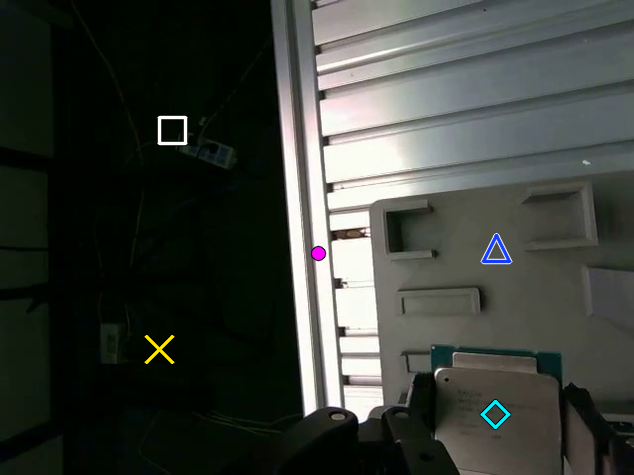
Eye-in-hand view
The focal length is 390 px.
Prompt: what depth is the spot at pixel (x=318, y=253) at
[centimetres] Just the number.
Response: 32.3

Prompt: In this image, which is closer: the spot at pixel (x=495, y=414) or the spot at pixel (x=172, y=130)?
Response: spot at pixel (x=495, y=414)

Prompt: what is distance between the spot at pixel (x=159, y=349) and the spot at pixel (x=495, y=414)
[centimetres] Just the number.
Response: 127.4

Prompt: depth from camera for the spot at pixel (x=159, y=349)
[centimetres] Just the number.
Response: 125.6

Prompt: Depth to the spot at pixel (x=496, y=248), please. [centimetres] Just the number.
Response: 27.2

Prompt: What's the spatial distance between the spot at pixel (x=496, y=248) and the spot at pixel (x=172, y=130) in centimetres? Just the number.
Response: 121.4

